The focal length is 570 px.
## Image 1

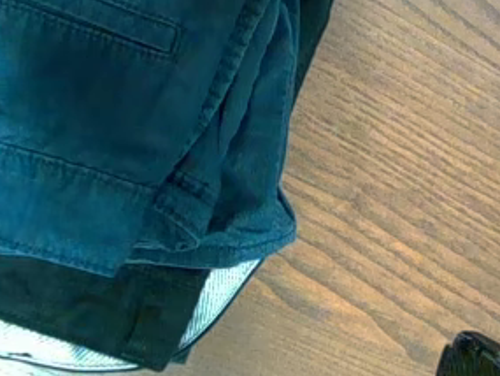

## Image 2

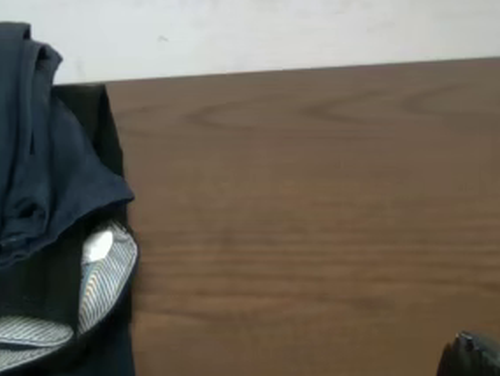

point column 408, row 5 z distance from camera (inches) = 24.2
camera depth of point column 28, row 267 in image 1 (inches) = 9.2
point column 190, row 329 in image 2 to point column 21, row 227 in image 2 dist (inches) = 4.4
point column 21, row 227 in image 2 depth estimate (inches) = 10.7
